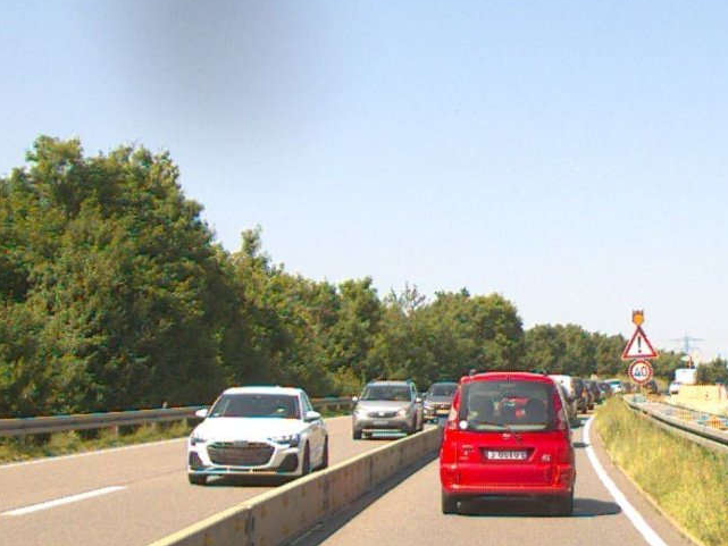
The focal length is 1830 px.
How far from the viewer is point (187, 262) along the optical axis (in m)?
71.3

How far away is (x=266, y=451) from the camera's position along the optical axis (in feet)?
94.2

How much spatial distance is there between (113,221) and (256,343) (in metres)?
17.1

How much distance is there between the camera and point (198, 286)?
63156 mm

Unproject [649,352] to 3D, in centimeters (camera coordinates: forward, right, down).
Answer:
(5806, 908, 240)

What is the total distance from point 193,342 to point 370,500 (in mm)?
40266

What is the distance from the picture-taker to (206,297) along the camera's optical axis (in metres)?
64.9

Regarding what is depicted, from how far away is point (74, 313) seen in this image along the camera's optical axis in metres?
53.9

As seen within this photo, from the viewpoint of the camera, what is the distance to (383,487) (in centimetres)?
2727

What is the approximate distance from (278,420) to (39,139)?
111ft

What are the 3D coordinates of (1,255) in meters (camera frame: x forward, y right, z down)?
(55.87, -10.68, -0.46)

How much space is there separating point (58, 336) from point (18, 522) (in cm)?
2964

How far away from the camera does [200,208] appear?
72862 millimetres

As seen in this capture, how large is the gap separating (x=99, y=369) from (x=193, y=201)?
19.0m

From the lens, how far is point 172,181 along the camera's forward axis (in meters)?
64.3

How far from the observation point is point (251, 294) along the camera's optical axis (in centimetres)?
7820

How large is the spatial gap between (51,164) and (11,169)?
1387 mm

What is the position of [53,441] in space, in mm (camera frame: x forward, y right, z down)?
(41828, -6902, 3603)
